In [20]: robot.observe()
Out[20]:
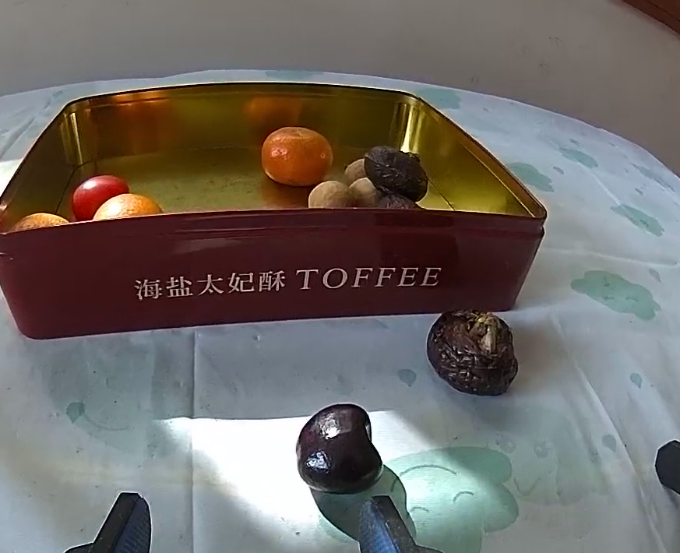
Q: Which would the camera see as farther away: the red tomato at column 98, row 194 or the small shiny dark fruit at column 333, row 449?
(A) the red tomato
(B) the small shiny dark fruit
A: A
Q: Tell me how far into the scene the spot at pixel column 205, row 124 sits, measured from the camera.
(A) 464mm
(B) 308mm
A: B
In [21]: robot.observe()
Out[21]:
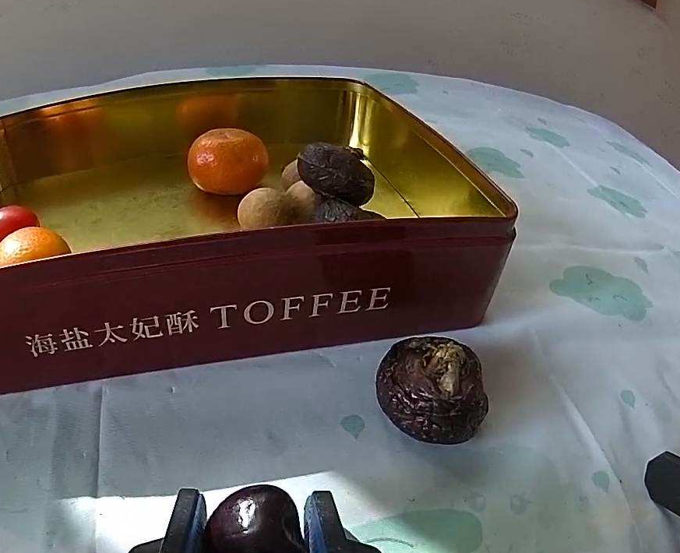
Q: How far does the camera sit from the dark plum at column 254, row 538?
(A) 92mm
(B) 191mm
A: A
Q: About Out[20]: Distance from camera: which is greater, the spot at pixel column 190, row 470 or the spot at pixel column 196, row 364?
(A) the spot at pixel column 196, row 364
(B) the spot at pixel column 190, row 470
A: A
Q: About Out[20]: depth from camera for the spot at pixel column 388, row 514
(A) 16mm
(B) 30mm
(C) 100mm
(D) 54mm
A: C
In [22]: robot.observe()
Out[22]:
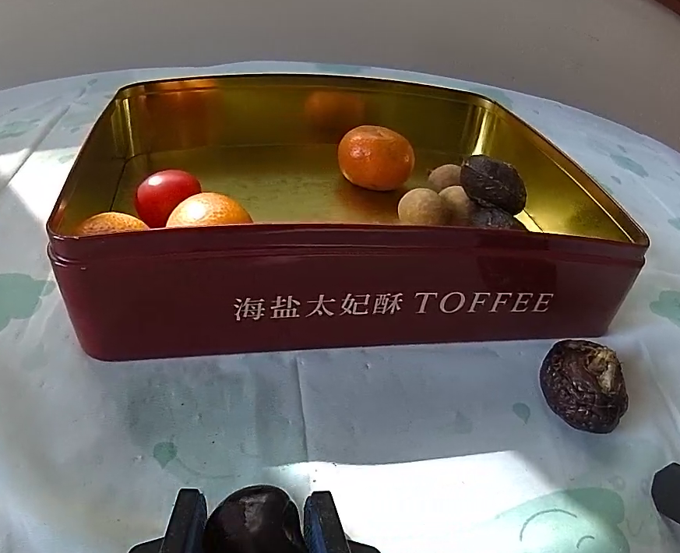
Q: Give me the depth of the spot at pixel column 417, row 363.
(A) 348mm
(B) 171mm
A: B
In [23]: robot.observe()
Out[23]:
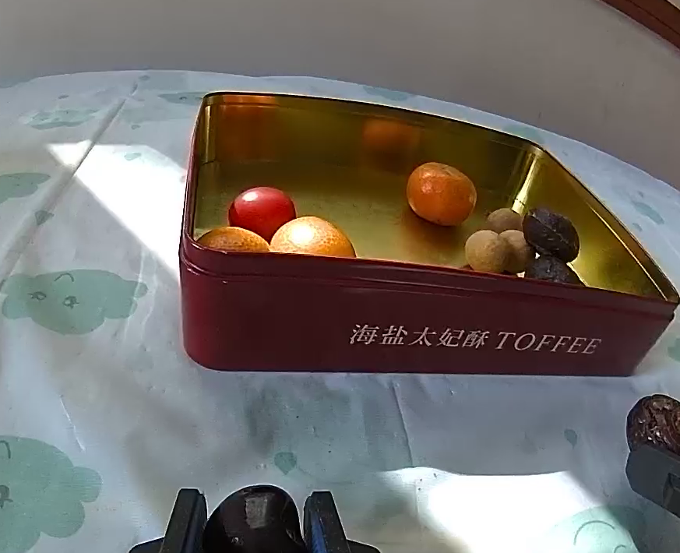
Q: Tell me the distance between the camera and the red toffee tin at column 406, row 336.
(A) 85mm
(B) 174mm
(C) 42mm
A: B
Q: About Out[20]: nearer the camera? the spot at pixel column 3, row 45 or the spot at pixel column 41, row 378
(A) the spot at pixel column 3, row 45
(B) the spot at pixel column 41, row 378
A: B
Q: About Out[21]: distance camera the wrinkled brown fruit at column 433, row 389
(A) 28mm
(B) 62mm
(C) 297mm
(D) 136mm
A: D
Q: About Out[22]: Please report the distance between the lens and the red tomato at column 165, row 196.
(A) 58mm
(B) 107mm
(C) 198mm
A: C
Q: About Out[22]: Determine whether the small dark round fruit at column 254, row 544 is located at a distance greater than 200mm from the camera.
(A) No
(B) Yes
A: A
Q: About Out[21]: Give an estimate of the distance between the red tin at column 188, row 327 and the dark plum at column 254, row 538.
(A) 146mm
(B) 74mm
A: B
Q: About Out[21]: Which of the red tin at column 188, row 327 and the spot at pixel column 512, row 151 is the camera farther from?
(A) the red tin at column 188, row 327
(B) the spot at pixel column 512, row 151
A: B
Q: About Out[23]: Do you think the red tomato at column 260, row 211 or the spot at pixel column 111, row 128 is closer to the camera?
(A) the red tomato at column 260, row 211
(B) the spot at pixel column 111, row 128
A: A
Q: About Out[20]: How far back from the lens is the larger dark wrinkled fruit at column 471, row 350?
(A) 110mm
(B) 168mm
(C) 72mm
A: B
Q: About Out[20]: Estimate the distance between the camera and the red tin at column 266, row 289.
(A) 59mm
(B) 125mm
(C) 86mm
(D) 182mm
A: D
